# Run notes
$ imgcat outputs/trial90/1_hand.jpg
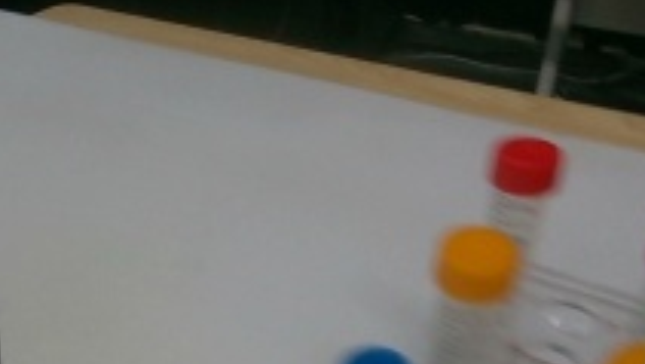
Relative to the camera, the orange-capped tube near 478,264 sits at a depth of 172 mm.
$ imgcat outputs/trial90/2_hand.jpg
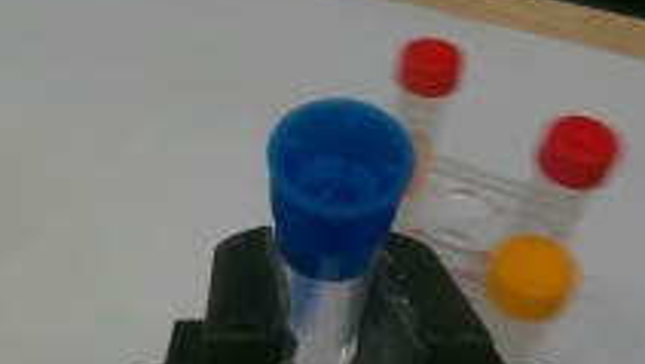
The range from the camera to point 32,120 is 380 mm.
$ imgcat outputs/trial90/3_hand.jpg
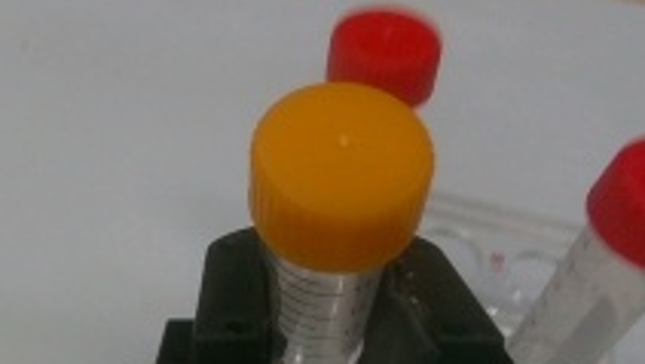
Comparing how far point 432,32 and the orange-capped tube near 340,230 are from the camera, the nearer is the orange-capped tube near 340,230.
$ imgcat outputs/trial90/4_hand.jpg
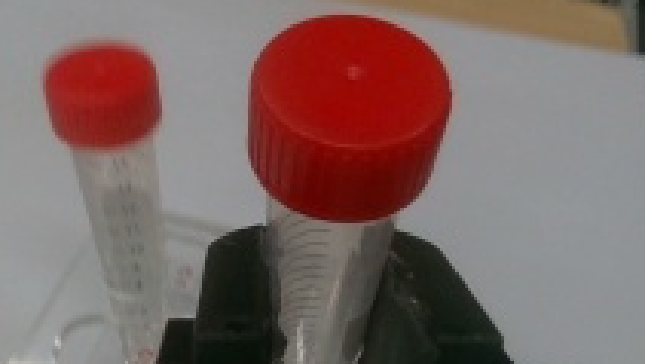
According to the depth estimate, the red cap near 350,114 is 54 mm from the camera.
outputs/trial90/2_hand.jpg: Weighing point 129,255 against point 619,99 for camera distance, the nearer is point 129,255.
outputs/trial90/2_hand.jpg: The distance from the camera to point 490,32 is 486 mm.
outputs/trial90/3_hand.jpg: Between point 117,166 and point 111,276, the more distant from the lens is point 117,166.
